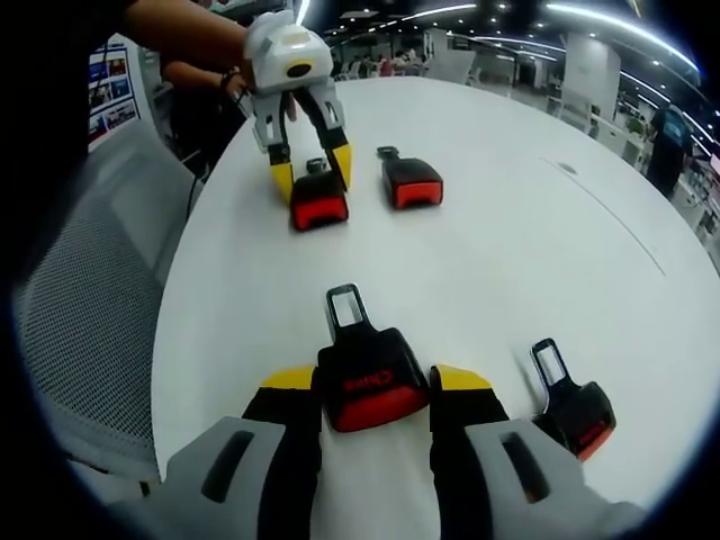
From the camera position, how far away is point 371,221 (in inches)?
8.89

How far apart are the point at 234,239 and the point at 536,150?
54.9 centimetres

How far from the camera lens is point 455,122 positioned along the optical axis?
0.44 metres

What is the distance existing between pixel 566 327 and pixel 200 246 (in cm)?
36.5

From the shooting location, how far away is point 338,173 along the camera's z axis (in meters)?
0.24

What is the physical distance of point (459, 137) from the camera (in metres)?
0.38

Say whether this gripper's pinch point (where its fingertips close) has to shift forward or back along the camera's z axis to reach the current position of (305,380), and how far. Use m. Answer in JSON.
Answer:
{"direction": "back", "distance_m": 0.034}

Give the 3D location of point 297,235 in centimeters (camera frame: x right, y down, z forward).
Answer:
(-6.6, -2.9, 22.0)

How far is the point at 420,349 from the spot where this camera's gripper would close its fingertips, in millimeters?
34

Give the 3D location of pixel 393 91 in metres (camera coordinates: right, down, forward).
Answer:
(0.102, -0.678, 0.741)

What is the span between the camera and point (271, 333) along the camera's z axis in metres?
0.15

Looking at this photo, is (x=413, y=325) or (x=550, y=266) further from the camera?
(x=550, y=266)

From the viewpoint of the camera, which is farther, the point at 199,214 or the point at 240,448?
the point at 199,214

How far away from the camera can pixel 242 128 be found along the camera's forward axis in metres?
0.65

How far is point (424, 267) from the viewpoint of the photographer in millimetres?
184

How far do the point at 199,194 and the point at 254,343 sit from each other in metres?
0.33

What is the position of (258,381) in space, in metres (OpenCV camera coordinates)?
(-0.070, 0.074, 0.128)

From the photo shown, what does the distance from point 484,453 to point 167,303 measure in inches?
10.41

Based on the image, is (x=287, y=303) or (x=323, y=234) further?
(x=323, y=234)

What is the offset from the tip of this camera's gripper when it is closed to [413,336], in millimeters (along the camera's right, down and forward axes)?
(26, -16, 20)

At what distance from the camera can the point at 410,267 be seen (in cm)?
18.5

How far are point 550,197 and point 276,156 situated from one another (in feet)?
1.16

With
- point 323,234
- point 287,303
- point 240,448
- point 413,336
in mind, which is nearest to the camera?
point 240,448

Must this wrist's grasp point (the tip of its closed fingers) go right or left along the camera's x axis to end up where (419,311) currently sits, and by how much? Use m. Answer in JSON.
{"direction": "right", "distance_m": 0.032}

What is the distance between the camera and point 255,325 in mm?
157

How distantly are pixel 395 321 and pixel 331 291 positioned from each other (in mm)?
51

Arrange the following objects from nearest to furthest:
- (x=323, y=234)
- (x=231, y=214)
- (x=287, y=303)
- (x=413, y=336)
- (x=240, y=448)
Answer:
(x=240, y=448) < (x=413, y=336) < (x=287, y=303) < (x=323, y=234) < (x=231, y=214)
